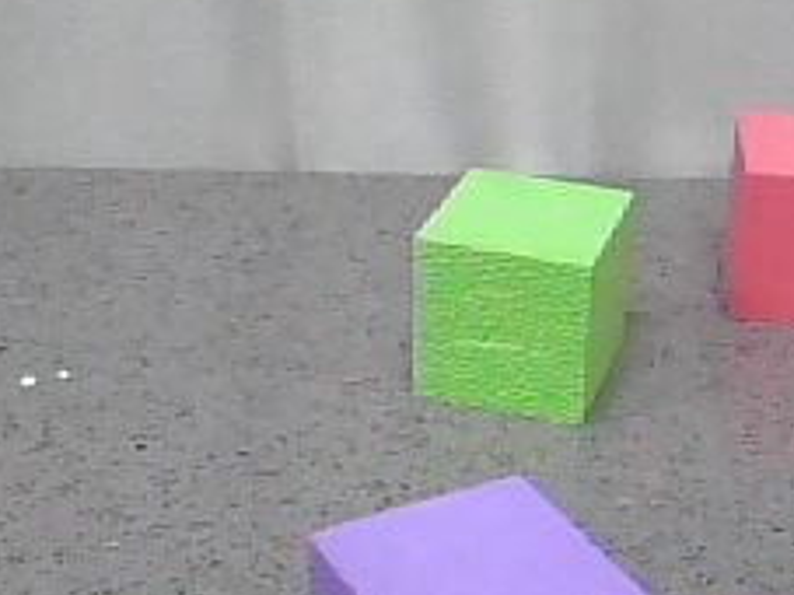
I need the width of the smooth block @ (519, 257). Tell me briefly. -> Roughly 0.07m.
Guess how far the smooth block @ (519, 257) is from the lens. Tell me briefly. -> About 0.55m from the camera.
